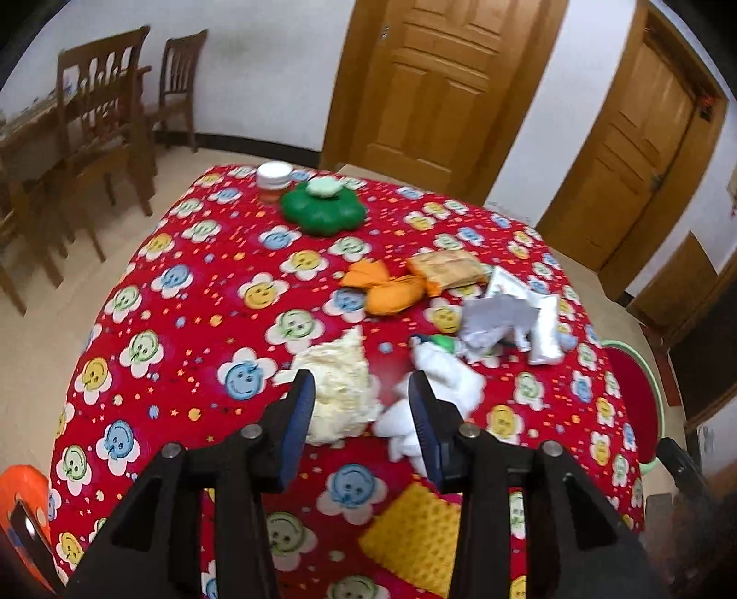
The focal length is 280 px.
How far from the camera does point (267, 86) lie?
47.27 inches

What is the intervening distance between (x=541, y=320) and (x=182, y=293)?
318mm

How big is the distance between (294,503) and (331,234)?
9.51 inches

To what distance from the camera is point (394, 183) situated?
1650 millimetres

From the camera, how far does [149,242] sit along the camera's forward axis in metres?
0.23

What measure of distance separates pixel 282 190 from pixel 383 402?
0.810 ft

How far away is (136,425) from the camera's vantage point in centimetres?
12.9

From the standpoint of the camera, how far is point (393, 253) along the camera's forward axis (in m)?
0.29

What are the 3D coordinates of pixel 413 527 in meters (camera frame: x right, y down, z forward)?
(0.027, 0.122, 0.119)

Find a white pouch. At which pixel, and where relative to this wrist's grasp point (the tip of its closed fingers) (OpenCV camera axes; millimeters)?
(546, 332), offset (167, -9, 92)

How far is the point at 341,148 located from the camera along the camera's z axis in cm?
152.6

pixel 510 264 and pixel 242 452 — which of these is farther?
pixel 510 264

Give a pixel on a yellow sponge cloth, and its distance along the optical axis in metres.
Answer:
[410, 539], 0.113 metres

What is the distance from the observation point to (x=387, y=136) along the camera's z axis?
4.895 feet

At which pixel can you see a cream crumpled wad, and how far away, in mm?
(341, 383), 153 mm

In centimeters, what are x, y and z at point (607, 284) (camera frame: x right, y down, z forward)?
(184.8, -15.6, 156.9)

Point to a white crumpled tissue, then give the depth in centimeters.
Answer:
[442, 387], 16.4 centimeters

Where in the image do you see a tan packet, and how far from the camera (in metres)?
(447, 270), 0.251 metres

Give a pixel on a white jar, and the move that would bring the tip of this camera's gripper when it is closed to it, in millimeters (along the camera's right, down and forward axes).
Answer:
[274, 178], offset (-99, -174, 148)

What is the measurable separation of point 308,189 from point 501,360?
10.06 inches

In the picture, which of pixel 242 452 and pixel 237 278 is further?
pixel 237 278

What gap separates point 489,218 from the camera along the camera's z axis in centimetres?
40.9

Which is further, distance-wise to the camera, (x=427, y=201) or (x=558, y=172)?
(x=558, y=172)
